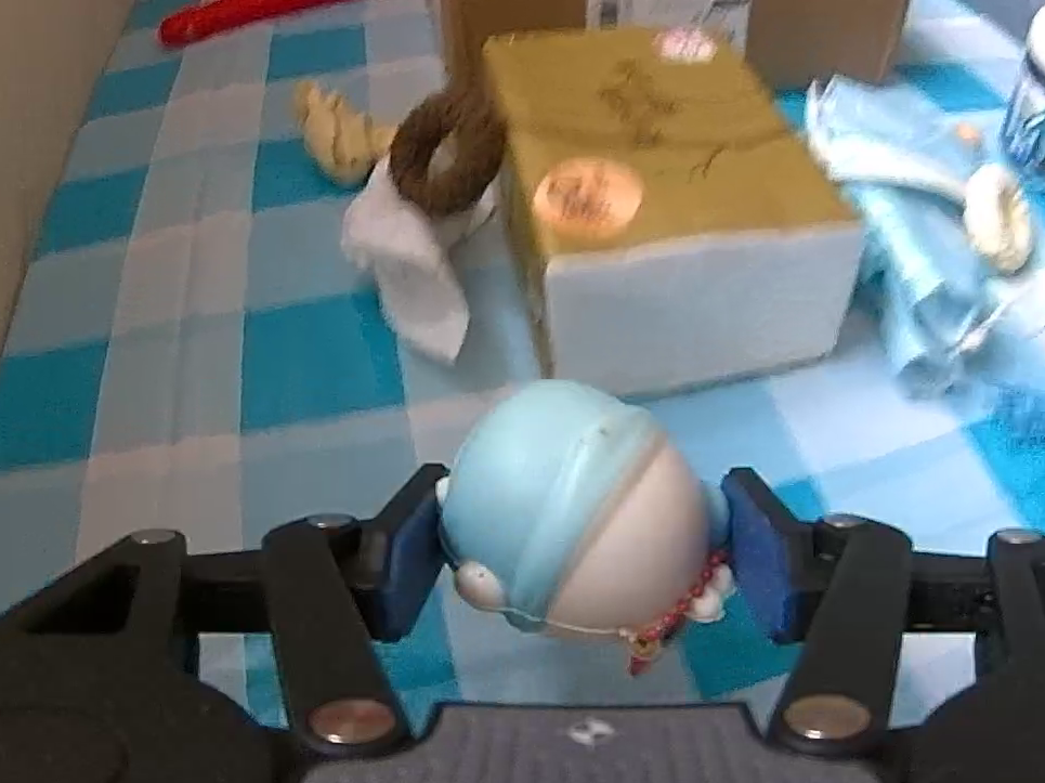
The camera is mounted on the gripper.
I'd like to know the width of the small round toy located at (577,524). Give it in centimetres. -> approx. 5.0 cm
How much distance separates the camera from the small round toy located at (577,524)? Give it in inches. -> approx. 4.5 in
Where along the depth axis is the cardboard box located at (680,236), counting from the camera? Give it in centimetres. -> approx. 21.4 cm
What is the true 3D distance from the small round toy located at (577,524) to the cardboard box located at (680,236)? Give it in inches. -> approx. 4.5 in
